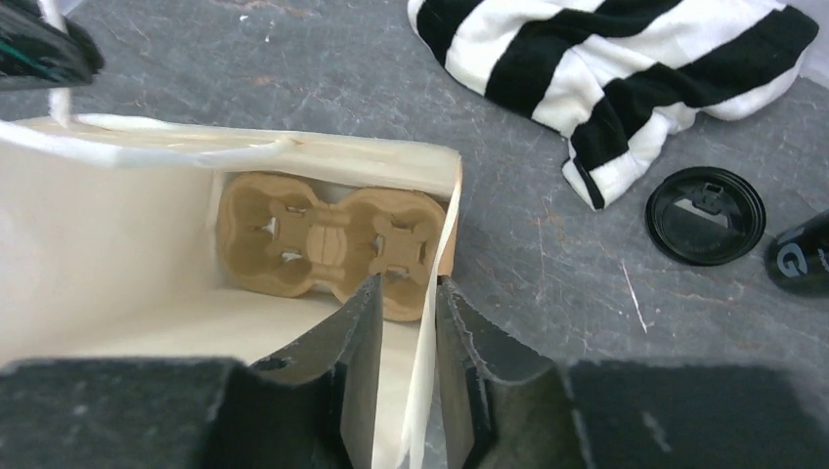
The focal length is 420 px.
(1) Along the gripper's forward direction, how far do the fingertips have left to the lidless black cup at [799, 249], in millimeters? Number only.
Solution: 131
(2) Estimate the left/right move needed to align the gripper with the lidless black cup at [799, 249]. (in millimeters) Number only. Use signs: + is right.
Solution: 325
